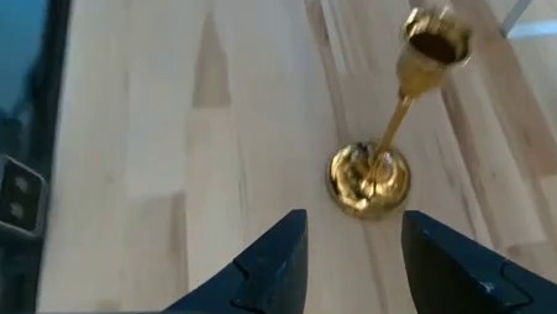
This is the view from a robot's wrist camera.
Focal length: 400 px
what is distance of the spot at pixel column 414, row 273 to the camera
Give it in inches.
3.6 inches
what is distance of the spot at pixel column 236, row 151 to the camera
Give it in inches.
12.6 inches
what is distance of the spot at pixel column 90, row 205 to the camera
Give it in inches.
12.0 inches
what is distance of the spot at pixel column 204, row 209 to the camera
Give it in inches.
11.9 inches
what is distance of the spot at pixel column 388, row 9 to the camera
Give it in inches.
15.1 inches
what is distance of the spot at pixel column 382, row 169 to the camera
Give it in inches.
11.5 inches
